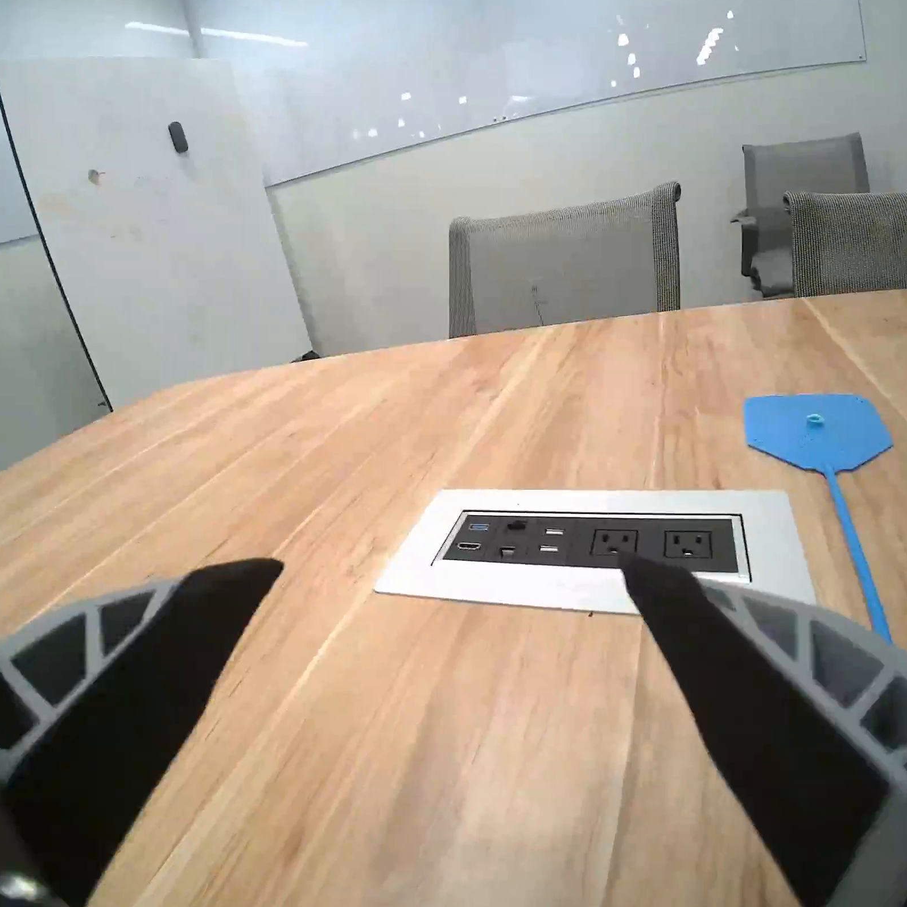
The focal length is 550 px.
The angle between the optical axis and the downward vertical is 65°.
